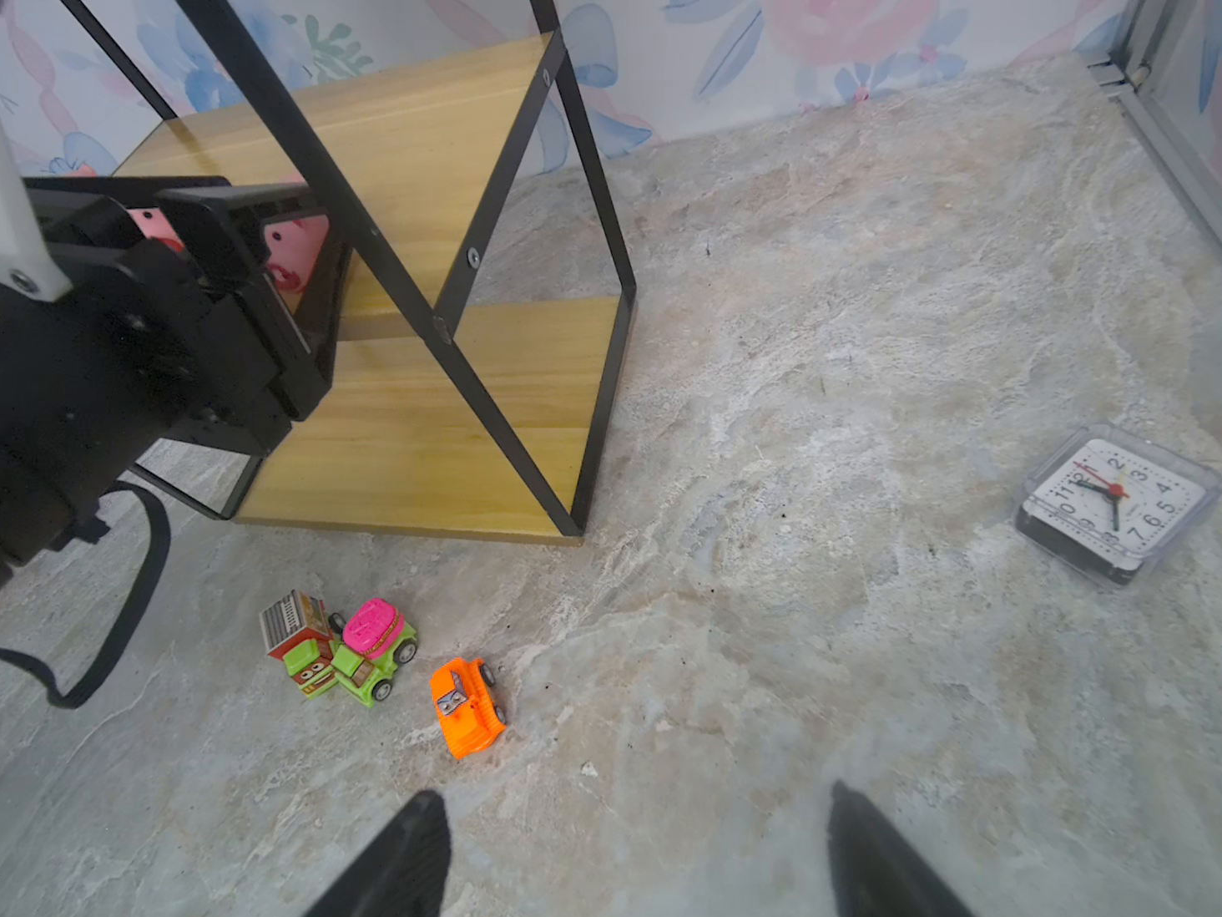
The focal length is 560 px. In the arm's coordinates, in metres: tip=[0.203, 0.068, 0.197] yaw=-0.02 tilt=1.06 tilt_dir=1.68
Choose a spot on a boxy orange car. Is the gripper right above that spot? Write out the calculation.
Boxy orange car: at (467, 706)
Going straight down, the gripper lands at: (732, 860)
Offset right in the image ≈ -0.127 m
Offset up in the image ≈ 0.065 m
Image right, in the arm's axes = (cos(yaw), sin(yaw)) = (cos(-0.02), sin(-0.02)) = (1.000, -0.020)
Image up, in the arm's axes = (-sin(yaw), cos(yaw)) = (0.020, 1.000)
Move = offset right * image right + offset up * image up = -0.127 * (1.000, -0.020) + 0.065 * (0.020, 1.000) = (-0.126, 0.068) m
Target = tip + move = (0.203, 0.068) + (-0.126, 0.068) = (0.077, 0.136) m
Length of the move = sqrt((-0.126)^2 + 0.068^2) = 0.143 m
Lined up (within 0.02 m)? 0.143 >= 0.02, so no
